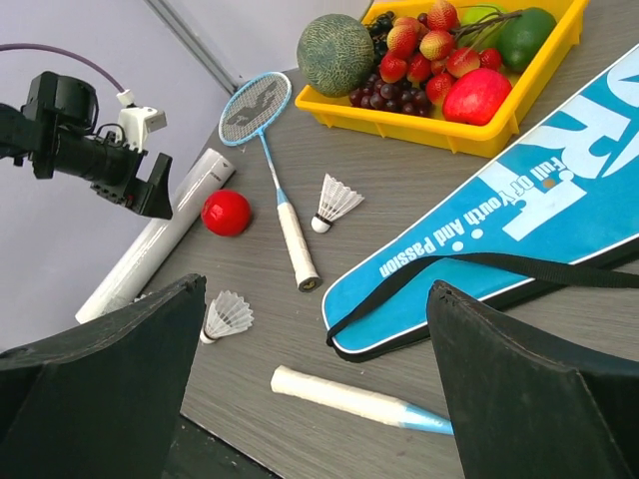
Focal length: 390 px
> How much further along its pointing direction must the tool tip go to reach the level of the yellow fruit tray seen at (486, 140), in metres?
0.292 m
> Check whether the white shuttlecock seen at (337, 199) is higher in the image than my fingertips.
yes
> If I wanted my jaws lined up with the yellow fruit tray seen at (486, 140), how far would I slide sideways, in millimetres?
191 mm right
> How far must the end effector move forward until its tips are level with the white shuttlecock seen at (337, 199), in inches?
11.7 in
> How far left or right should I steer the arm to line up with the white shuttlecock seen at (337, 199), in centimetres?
2.4 cm right
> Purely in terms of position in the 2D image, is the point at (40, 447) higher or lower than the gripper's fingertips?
lower
